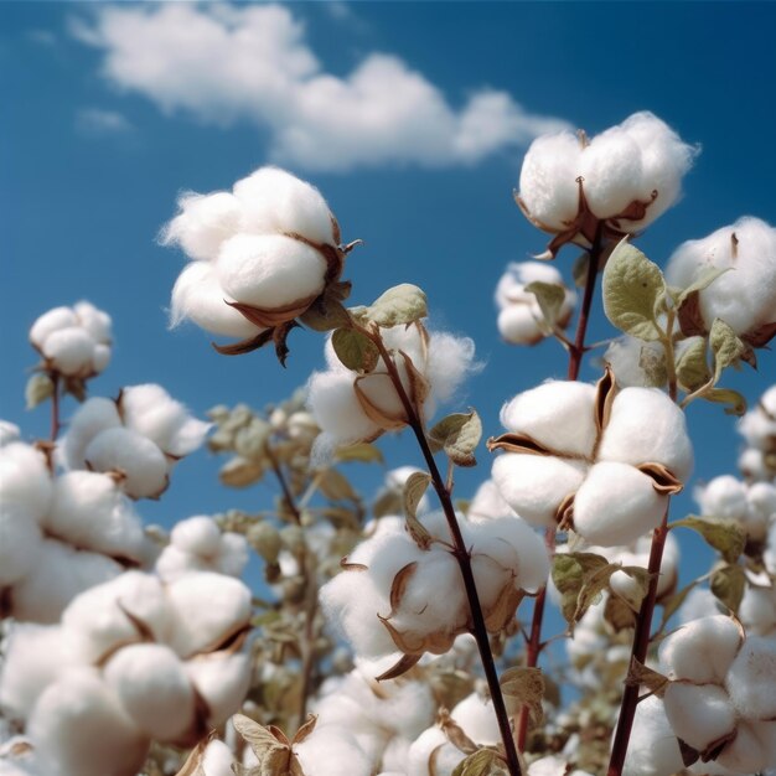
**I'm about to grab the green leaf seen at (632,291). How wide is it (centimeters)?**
2.8 centimeters

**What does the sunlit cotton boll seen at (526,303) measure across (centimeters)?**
6.3 centimeters

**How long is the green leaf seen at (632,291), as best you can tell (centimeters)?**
4.6 centimeters

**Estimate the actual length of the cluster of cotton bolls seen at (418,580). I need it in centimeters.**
10.0 centimeters

